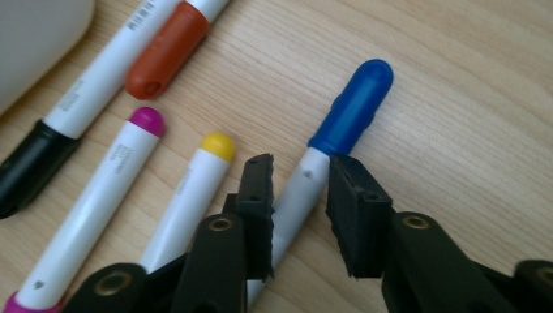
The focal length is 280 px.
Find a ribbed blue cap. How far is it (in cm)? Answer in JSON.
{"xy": [350, 116], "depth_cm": 11.3}
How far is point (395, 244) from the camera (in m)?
0.07
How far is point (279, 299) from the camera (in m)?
0.12
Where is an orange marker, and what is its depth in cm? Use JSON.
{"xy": [159, 61], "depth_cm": 12.4}
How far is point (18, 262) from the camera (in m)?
0.12
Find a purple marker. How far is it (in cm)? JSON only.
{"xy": [37, 298], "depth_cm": 10.8}
